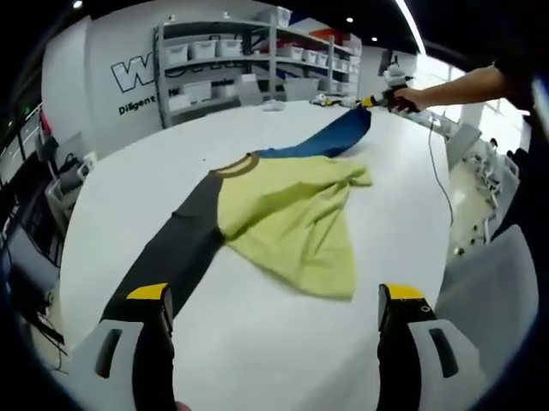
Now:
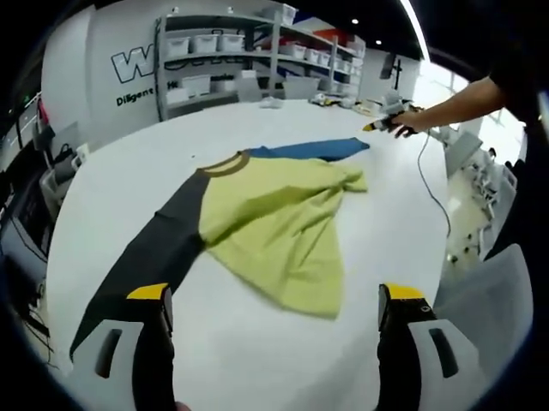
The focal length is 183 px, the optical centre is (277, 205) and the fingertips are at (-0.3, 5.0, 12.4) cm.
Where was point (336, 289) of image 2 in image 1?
[349, 274]
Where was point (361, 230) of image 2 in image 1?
[369, 220]
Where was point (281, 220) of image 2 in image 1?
[294, 214]
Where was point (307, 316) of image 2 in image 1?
[323, 299]
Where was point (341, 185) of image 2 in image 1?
[348, 180]
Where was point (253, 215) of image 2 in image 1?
[268, 210]
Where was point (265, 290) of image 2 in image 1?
[285, 276]
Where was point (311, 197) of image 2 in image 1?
[321, 191]
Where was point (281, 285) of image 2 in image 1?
[299, 271]
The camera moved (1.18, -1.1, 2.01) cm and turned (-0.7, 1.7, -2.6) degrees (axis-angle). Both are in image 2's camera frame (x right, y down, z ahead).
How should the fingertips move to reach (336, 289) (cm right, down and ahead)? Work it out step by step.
Same point in image 1: (349, 274)
Lens distortion: too large to triangulate
Estimated depth ≈ 19.6 cm
Right of the camera ≈ 7.1 cm
Down from the camera ≈ 10.3 cm
From the fingertips = (right, down, depth) - fingertips = (7.1, 10.3, 19.6) - (-0.3, 5.0, 12.4) = (7.4, 5.3, 7.2) cm
Is that point where the fingertips would close? no
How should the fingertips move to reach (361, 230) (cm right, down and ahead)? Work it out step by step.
Same point in image 1: (369, 220)
Lens distortion: small
Corrected for the turn = (369, 220) rotated by (0.7, -1.7, 2.6) degrees = (361, 222)
Shift in y = 222 - 230 = -8 px, too small to triangulate
Estimated depth ≈ 27.7 cm
Right of the camera ≈ 13.8 cm
Down from the camera ≈ 4.2 cm
From the fingertips = (right, down, depth) - fingertips = (13.8, 4.2, 27.7) - (-0.3, 5.0, 12.4) = (14.1, -0.8, 15.3) cm
Is that point where the fingertips would close? no
